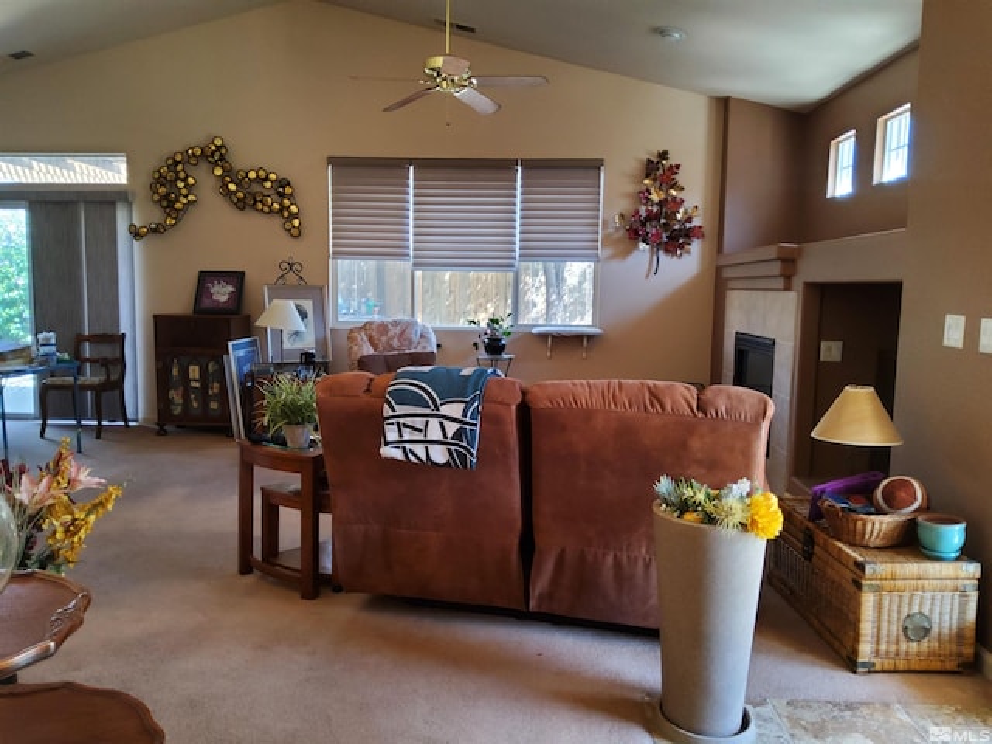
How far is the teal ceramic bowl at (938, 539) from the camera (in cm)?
251.4
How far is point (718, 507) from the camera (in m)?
2.031
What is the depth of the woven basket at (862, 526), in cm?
263.5
